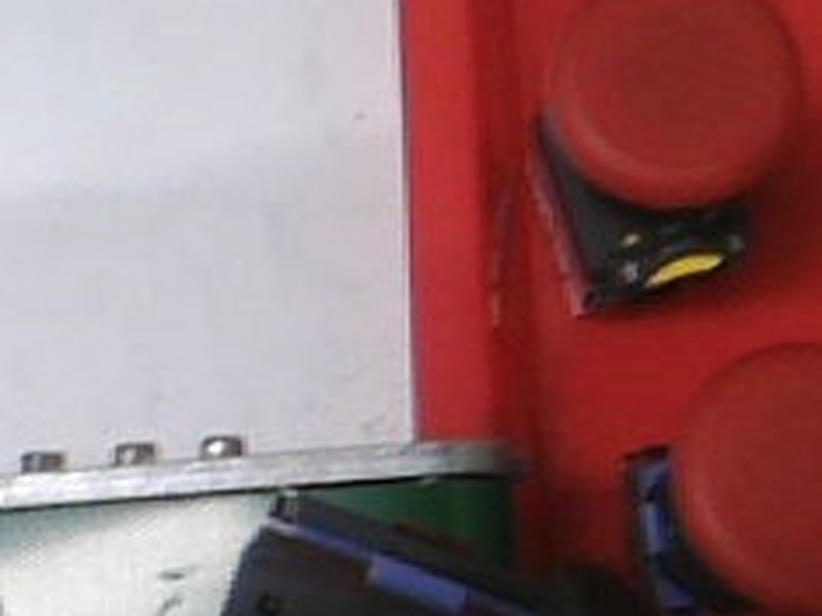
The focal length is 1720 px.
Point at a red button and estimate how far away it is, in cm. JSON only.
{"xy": [676, 85], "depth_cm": 25.6}
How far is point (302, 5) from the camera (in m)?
0.351
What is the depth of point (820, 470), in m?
0.237
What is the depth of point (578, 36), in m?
0.260
